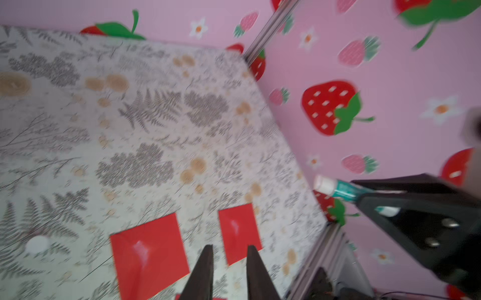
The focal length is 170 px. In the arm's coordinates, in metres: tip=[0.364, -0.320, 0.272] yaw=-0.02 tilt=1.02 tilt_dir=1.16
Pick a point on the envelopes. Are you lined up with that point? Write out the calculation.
Envelopes: pixel (149, 254)
Going straight down, the gripper lands at: (160, 244)
Gap right in the image ≈ -0.014 m
Gap up in the image ≈ -0.013 m
Image right, in the arm's axes = (cos(yaw), sin(yaw)) = (cos(-0.02), sin(-0.02)) = (1.000, -0.020)
Image up, in the arm's axes = (-sin(yaw), cos(yaw)) = (0.020, 1.000)
Move = gap right × image right + gap up × image up = -0.014 × (1.000, -0.020) + (-0.013) × (0.020, 1.000) = (-0.014, -0.013) m
New position = tip + move = (0.364, -0.320) + (-0.014, -0.013) = (0.350, -0.333) m
Length of the move = √((-0.014)² + (-0.013)²) = 0.019 m
Lined up (within 0.02 m)? 0.019 < 0.02, so yes
